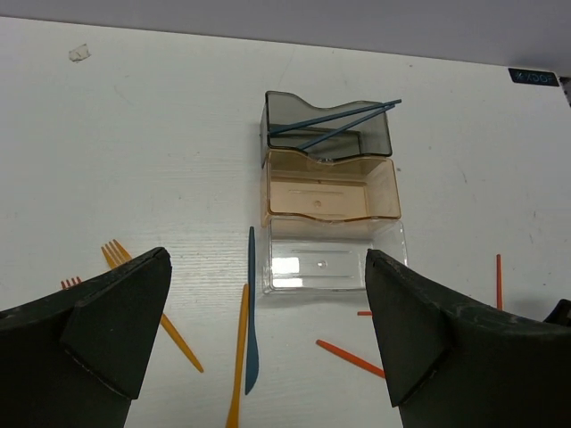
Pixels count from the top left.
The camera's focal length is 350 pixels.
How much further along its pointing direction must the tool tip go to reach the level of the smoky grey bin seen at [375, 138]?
306 mm
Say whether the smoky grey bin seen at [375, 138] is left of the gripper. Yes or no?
no
